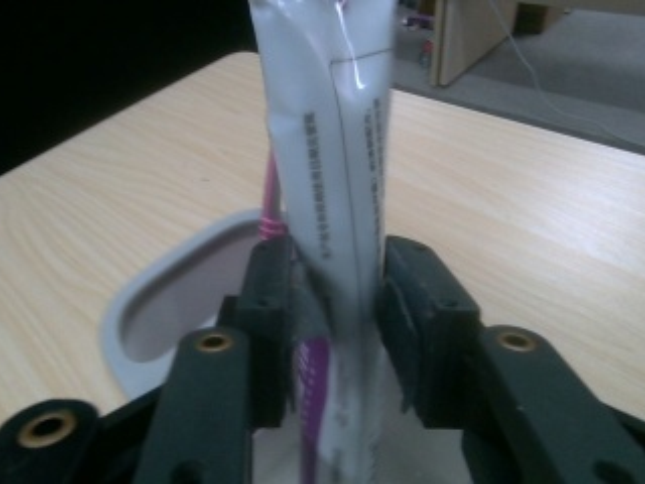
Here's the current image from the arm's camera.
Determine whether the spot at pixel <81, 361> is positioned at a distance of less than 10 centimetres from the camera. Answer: No
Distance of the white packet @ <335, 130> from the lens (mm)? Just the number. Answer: 78
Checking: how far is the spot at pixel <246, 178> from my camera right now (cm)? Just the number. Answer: 36.4
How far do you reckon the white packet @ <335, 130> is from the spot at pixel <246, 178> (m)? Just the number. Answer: 0.295
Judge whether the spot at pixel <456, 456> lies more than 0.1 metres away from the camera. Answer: Yes
